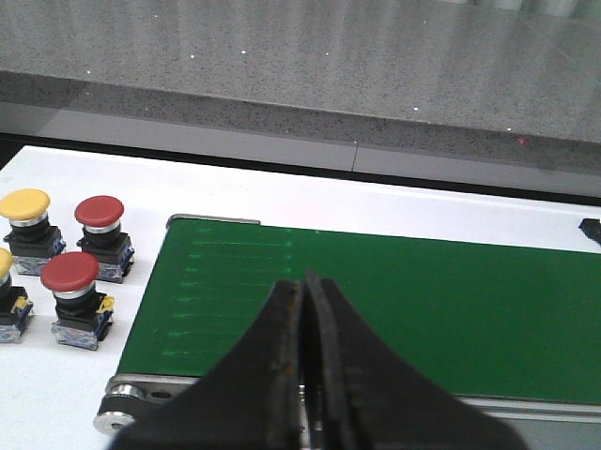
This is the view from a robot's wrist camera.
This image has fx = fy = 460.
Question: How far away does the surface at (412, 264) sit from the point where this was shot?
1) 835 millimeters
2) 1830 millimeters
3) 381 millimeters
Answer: 3

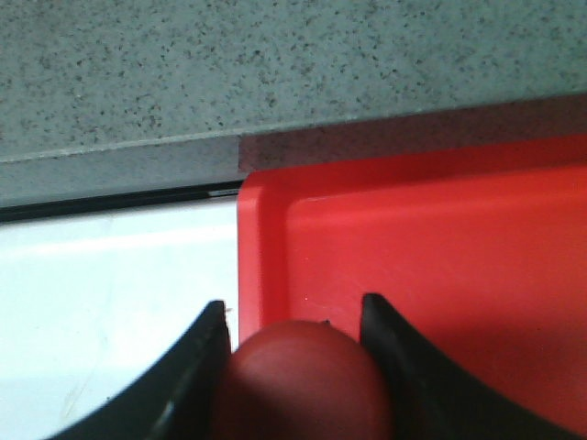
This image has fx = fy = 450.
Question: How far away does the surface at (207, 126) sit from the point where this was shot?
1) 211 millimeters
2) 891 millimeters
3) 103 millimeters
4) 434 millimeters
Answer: 1

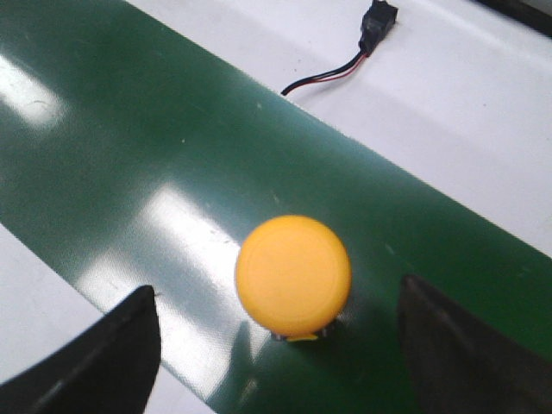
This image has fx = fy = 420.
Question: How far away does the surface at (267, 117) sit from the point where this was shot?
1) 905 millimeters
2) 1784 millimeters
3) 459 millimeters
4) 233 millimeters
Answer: 4

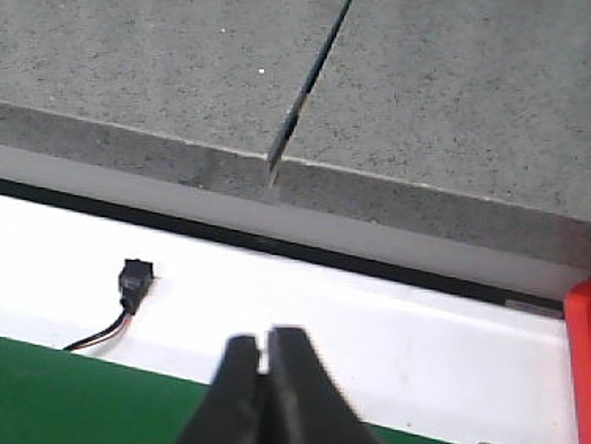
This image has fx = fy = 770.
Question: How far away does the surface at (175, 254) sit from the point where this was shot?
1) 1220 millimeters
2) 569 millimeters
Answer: 2

